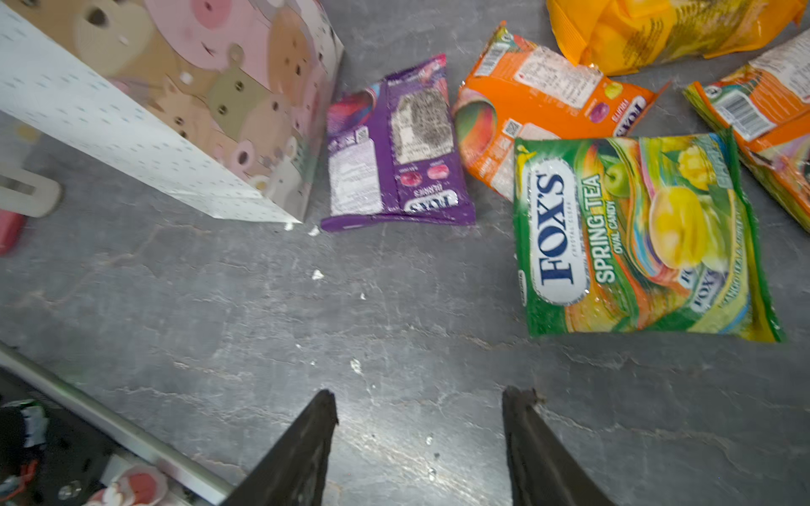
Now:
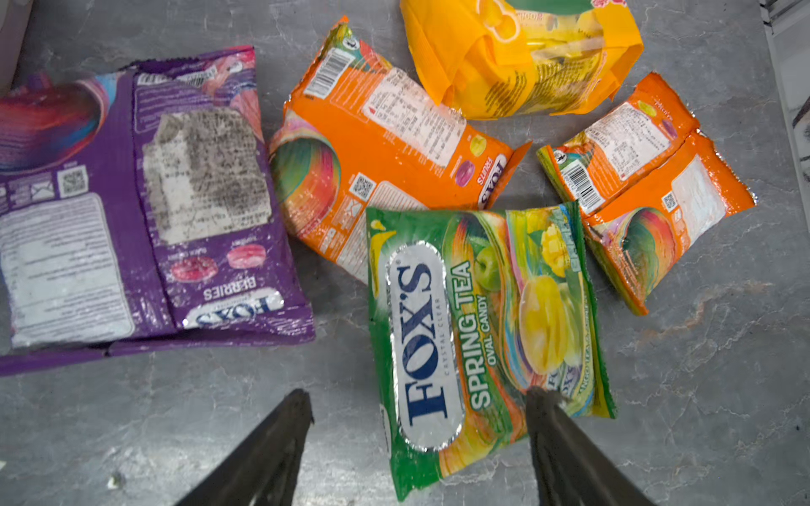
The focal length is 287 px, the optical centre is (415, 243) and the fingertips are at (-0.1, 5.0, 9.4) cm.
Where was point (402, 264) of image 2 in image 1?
[540, 173]
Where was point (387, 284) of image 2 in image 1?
[528, 185]
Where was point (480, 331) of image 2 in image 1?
[607, 227]
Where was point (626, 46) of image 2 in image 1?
out of view
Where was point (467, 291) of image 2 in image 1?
[596, 197]
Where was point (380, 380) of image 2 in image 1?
[519, 254]
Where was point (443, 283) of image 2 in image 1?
[574, 190]
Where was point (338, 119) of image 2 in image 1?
[497, 86]
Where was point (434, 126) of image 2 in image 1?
[572, 79]
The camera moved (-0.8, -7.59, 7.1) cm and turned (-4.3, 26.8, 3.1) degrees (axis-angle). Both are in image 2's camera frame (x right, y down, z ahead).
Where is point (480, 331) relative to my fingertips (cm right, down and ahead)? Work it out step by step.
In image 1: (607, 227)
Lens distortion: small
Corrected for the turn = (607, 227) rotated by (4.3, -26.8, -3.1) degrees = (449, 204)
Shift in y = 204 - 331 = -127 px
Pixels from centre = 204 - 243 = -39 px
Depth = (focal length * move down - pixels from centre * move ahead) / shift = (287 * (-7.59) - (-39) * 7.1) / (-127) = (-2178.33 - (-276.9)) / (-127) = -1901.43 / (-127) = 15.0 cm
Right of the camera ~ 3.4 cm
Down from the camera ~ 4.3 cm
Offset = (right, down, depth) - fingertips = (3.4, 4.3, 15.0) - (-0.1, 5.0, 9.4) = (3.5, -0.7, 5.6) cm
Between the fingers? no
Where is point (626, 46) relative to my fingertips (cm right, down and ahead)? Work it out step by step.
In image 1: out of view, so can't triangulate
Estimated depth ~ 18.5 cm
Right of the camera ~ 13.6 cm
Down from the camera ~ -11.9 cm
Offset = (right, down, depth) - fingertips = (13.6, -11.9, 18.5) - (-0.1, 5.0, 9.4) = (13.7, -16.9, 9.1) cm
Between the fingers? no
